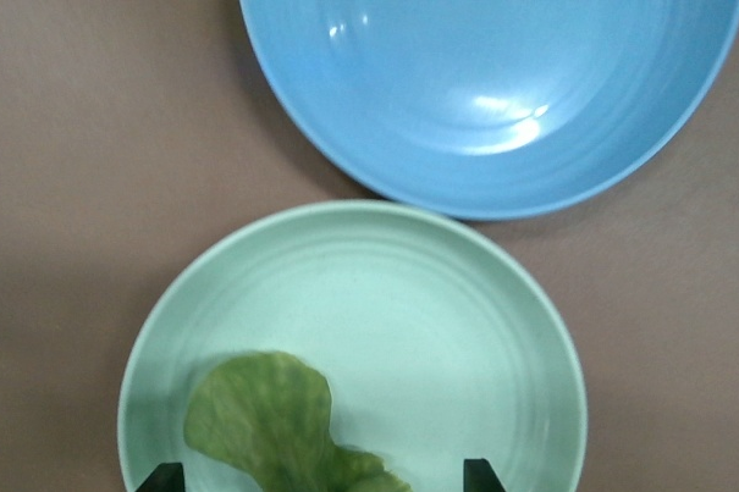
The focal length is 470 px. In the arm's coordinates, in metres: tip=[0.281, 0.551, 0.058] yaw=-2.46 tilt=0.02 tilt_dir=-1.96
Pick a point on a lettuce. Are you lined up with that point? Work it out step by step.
Lettuce: at (292, 464)
Spot straight below the gripper: (330, 417)
Gap right in the picture ≈ -0.015 m
Gap up in the picture ≈ -0.016 m
Picture right, in the arm's axes = (cos(yaw), sin(yaw)) = (cos(-2.46), sin(-2.46)) = (-0.777, -0.630)
Picture up, in the arm's axes = (-sin(yaw), cos(yaw)) = (0.630, -0.777)
Move = gap right × picture right + gap up × picture up = -0.015 × (-0.777, -0.630) + (-0.016) × (0.630, -0.777) = (0.002, 0.022) m
Goal = tip + move = (0.281, 0.551) + (0.002, 0.022) = (0.283, 0.573) m
Length of the move = √(0.002² + 0.022²) = 0.022 m
Lined up (within 0.02 m)? 0.022 ≥ 0.02, so no
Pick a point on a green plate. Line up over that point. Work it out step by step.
Green plate: at (453, 342)
Spot straight below the gripper: (330, 417)
Gap right in the picture ≈ 0.056 m
Gap up in the picture ≈ 0.032 m
Picture right, in the arm's axes = (cos(yaw), sin(yaw)) = (cos(-2.46), sin(-2.46)) = (-0.777, -0.630)
Picture up, in the arm's axes = (-sin(yaw), cos(yaw)) = (0.630, -0.777)
Move = gap right × picture right + gap up × picture up = 0.056 × (-0.777, -0.630) + 0.032 × (0.630, -0.777) = (-0.023, -0.060) m
Goal = tip + move = (0.281, 0.551) + (-0.023, -0.060) = (0.258, 0.491) m
Length of the move = √((-0.023)² + (-0.060)²) = 0.064 m
Lined up already (within 0.02 m)? 0.064 ≥ 0.02, so no
